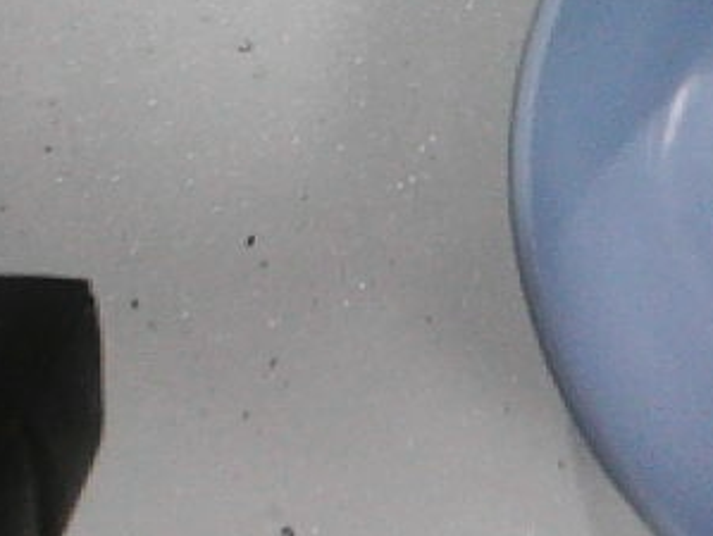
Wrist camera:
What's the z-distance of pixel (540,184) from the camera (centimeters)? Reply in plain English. Pixel (540,184) sits 17 centimeters from the camera.
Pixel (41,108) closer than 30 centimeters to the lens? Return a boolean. true
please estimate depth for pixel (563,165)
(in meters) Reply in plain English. Pixel (563,165) appears at a camera distance of 0.19 meters.
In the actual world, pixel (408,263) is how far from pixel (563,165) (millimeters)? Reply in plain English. As the crow flies, pixel (408,263) to pixel (563,165) is 45 millimeters.
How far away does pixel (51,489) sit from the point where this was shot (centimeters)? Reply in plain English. From where the picture was taken, pixel (51,489) is about 10 centimeters away.
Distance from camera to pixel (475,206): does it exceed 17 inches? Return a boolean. false
